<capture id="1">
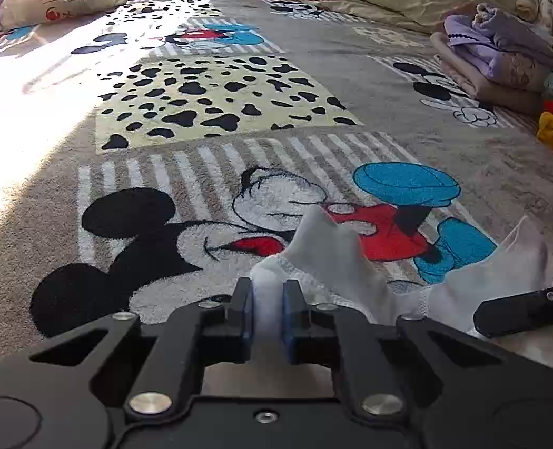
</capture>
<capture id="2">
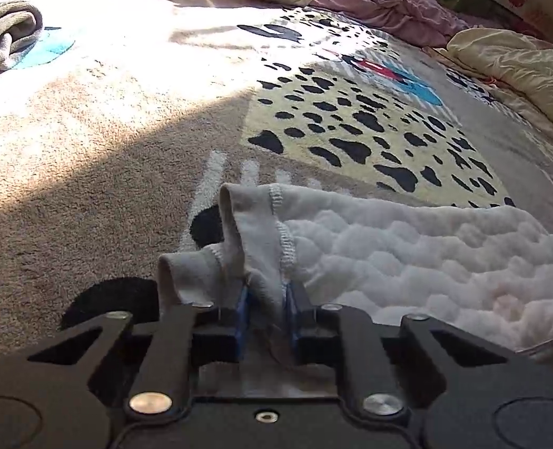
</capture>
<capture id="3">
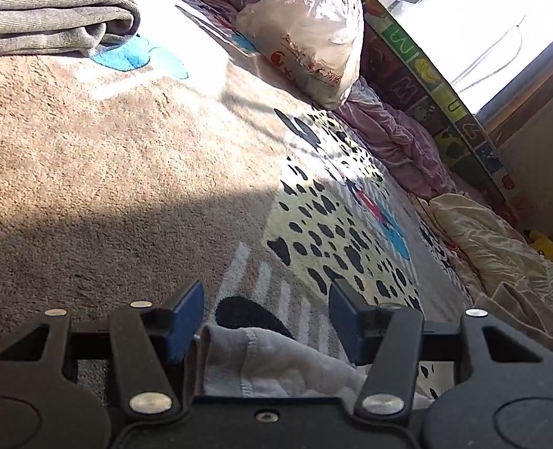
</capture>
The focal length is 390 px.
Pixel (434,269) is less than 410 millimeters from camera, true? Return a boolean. false
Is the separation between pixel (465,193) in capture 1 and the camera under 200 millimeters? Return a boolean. false
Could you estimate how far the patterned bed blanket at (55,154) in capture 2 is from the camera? 216 millimeters
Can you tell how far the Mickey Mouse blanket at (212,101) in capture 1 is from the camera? 447 millimeters
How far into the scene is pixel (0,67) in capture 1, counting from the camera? 542 millimeters
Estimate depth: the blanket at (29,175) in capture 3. 182 millimeters
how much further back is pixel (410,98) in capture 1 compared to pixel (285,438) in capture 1 482 millimeters
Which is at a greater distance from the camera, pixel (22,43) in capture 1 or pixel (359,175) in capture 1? pixel (22,43) in capture 1
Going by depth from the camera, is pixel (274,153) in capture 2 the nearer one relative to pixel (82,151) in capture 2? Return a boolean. false
